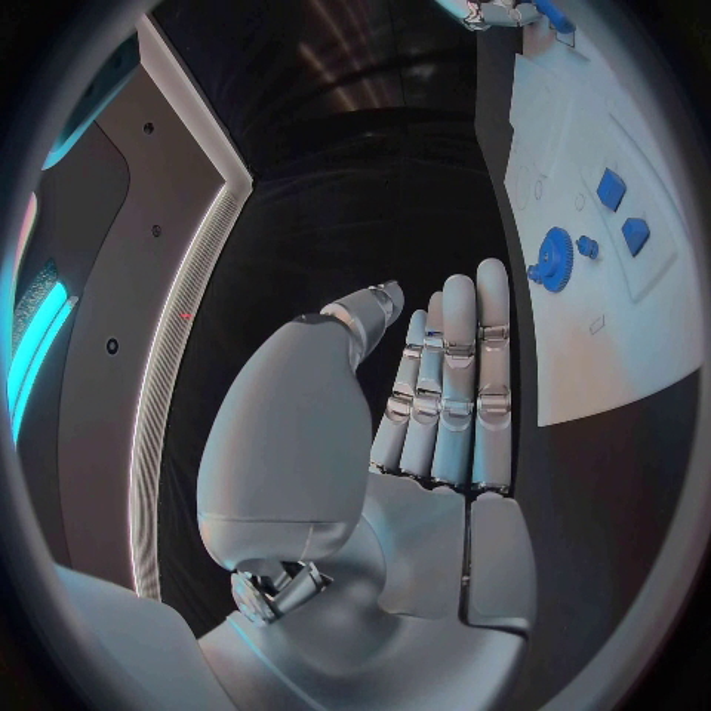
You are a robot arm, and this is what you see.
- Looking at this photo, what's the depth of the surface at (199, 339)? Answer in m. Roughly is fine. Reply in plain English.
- The range from the camera to the surface at (199, 339) is 1.10 meters.
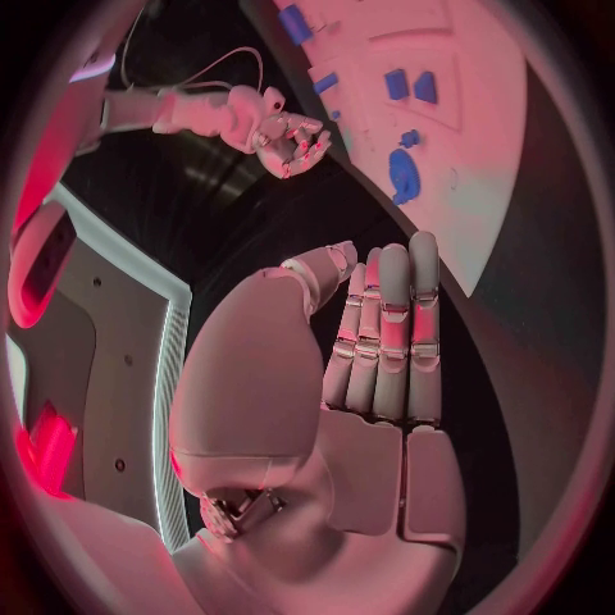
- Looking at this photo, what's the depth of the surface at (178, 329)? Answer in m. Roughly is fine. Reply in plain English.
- The range from the camera to the surface at (178, 329) is 1.35 meters.
